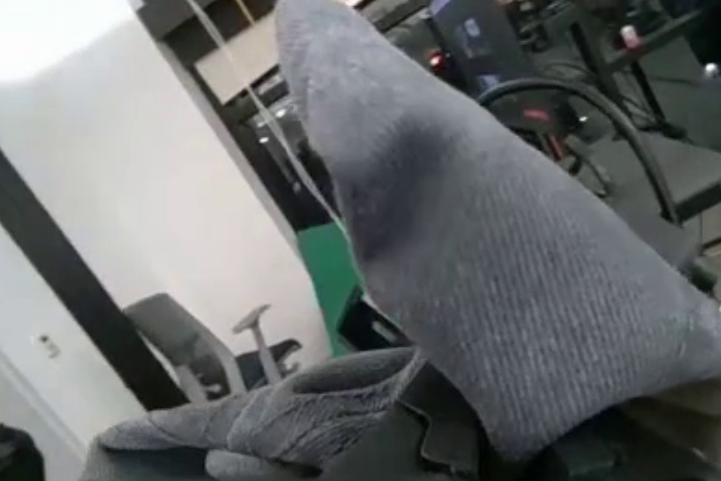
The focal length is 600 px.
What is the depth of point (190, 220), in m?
3.452
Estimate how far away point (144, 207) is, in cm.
329.3
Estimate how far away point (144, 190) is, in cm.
331.1
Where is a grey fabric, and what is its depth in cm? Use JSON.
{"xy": [541, 305], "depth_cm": 7.8}
